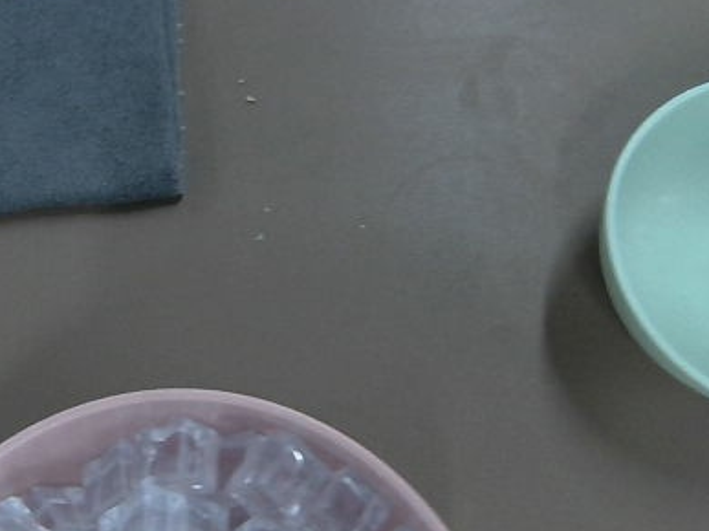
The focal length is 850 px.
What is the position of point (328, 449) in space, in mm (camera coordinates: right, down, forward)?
(-8, 58, 267)

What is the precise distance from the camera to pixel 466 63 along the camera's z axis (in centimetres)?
40.4

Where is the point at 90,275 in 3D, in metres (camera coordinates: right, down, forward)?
(-0.118, 0.005, 0.372)

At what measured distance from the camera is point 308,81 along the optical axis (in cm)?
39.9

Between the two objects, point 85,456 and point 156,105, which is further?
point 156,105

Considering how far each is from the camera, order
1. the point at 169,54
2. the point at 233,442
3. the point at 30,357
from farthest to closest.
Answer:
the point at 169,54, the point at 30,357, the point at 233,442

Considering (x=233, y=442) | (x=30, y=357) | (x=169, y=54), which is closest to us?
(x=233, y=442)

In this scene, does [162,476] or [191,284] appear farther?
[191,284]

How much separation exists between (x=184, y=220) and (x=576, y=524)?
21.0 cm

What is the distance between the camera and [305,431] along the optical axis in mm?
266

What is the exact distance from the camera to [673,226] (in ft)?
1.231

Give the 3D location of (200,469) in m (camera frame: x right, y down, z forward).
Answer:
(-0.051, 0.068, 0.282)

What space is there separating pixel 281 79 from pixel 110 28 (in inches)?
3.33

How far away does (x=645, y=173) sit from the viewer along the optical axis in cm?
35.2

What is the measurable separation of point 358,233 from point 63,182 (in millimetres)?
134

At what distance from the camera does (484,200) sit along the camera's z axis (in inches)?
15.27

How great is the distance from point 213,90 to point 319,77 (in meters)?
0.051

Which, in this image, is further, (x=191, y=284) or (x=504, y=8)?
(x=504, y=8)

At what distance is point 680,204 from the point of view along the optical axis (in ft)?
1.233

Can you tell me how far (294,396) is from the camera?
0.363 meters

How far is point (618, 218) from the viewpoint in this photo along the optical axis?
1.117 ft

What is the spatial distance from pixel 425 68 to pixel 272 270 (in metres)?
0.121

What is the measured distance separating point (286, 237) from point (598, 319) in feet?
0.458
